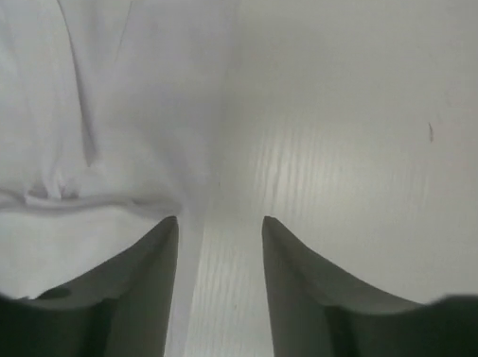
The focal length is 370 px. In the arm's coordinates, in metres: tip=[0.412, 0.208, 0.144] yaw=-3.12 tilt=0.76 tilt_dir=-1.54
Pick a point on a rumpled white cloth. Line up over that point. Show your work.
Rumpled white cloth: pixel (57, 79)
Spot straight below the gripper: (227, 185)
Error right in the picture ≈ -0.121 m
Error up in the picture ≈ 0.077 m
Picture right, in the arm's axes = (cos(yaw), sin(yaw)) = (cos(-3.12), sin(-3.12)) = (-1.000, -0.022)
Picture up, in the arm's axes = (-sin(yaw), cos(yaw)) = (0.022, -1.000)
Move = error right × picture right + error up × picture up = -0.121 × (-1.000, -0.022) + 0.077 × (0.022, -1.000) = (0.123, -0.074) m
Target = tip + move = (0.412, 0.208) + (0.123, -0.074) = (0.535, 0.134) m
Distance to move = √(0.123² + (-0.074)²) = 0.144 m
Already lined up (within 0.02 m)? 0.144 ≥ 0.02, so no
